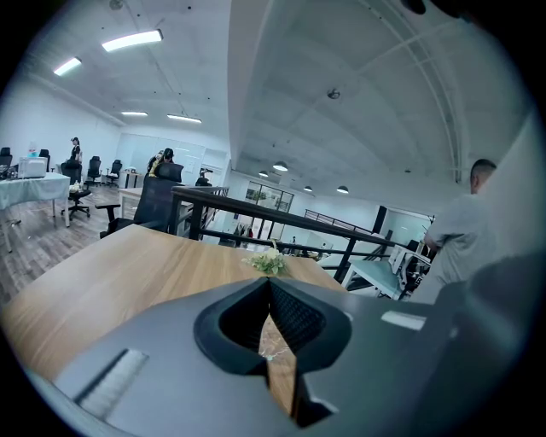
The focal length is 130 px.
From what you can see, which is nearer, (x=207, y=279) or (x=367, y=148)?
(x=207, y=279)

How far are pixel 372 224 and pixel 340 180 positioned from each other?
2774mm

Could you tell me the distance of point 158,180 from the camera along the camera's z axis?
1.001 m

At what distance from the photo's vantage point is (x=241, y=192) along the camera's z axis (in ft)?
23.659

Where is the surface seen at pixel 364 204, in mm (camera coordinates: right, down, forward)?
(4709, -615, 5633)

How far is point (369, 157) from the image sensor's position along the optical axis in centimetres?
386.6

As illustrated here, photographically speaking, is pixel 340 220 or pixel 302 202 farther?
pixel 302 202

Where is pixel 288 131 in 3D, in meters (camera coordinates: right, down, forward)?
(0.642, -3.084, 4.161)

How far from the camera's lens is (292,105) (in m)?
2.775

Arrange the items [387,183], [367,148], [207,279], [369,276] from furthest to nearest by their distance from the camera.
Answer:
1. [387,183]
2. [367,148]
3. [369,276]
4. [207,279]

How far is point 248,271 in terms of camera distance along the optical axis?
21.75 inches

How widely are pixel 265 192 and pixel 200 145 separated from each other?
4091mm

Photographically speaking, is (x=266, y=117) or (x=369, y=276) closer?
(x=369, y=276)

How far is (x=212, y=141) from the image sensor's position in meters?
4.451

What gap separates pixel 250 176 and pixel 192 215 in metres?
6.864

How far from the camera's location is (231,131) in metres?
2.262

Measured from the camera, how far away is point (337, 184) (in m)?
6.351

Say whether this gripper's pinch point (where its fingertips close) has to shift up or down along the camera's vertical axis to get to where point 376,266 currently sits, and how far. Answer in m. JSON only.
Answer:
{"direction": "down", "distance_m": 0.500}

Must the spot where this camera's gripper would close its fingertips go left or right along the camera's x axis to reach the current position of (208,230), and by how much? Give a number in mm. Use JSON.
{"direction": "left", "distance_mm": 430}

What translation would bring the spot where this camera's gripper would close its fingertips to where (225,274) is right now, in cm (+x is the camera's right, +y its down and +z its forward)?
(-19.4, 18.4, 37.6)

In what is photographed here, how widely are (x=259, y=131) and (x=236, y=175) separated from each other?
3.008 meters

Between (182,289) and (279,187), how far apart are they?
24.289 feet

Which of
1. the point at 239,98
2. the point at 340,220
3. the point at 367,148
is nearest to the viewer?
the point at 239,98

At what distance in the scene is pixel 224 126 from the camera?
4181mm

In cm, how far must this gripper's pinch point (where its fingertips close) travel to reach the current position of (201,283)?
41.8

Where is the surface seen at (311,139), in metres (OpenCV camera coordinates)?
(1.509, -2.863, 4.241)

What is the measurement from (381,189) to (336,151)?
8.633ft
